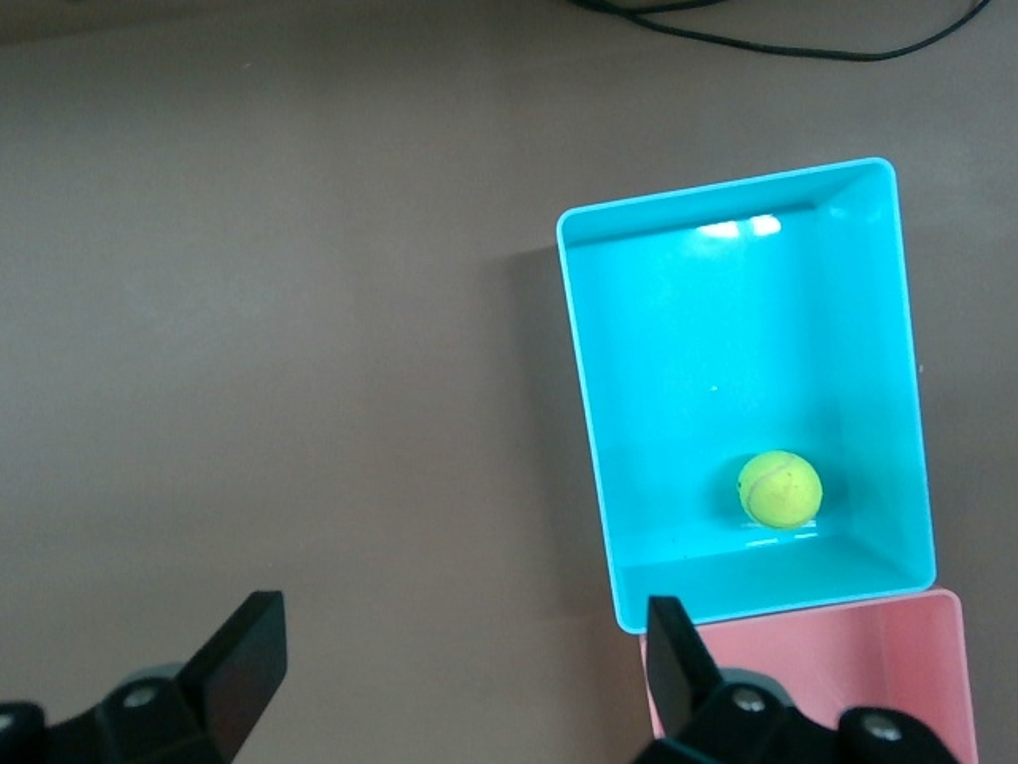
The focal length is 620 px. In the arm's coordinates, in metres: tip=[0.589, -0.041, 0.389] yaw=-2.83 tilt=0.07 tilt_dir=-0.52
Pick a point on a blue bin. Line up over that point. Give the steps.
Blue bin: pixel (740, 306)
Where the gripper would land: (516, 422)
Error right in the picture: about 0.198 m
Error up in the picture: about 0.101 m
Picture right, in the arm's axes = (cos(yaw), sin(yaw)) = (cos(-2.83), sin(-2.83)) = (-0.952, -0.307)
Picture up, in the arm's axes = (-sin(yaw), cos(yaw)) = (0.307, -0.952)
Move = error right * picture right + error up * picture up = 0.198 * (-0.952, -0.307) + 0.101 * (0.307, -0.952) = (-0.157, -0.157) m
Target = tip + move = (0.589, -0.041) + (-0.157, -0.157) = (0.432, -0.198) m
Length of the move = sqrt((-0.157)^2 + (-0.157)^2) = 0.222 m
Lined up before moving (within 0.02 m)? 0.222 >= 0.02, so no
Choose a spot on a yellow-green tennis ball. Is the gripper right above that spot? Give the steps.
Yellow-green tennis ball: pixel (780, 484)
Where the gripper would land: (516, 422)
Error right in the picture: about 0.213 m
Error up in the picture: about -0.046 m
Picture right, in the arm's axes = (cos(yaw), sin(yaw)) = (cos(-2.83), sin(-2.83)) = (-0.952, -0.307)
Picture up, in the arm's axes = (-sin(yaw), cos(yaw)) = (0.307, -0.952)
Move = error right * picture right + error up * picture up = 0.213 * (-0.952, -0.307) + (-0.046) * (0.307, -0.952) = (-0.217, -0.022) m
Target = tip + move = (0.589, -0.041) + (-0.217, -0.022) = (0.372, -0.063) m
Length of the move = sqrt((-0.217)^2 + (-0.022)^2) = 0.218 m
Lined up (within 0.02 m)? 0.218 >= 0.02, so no
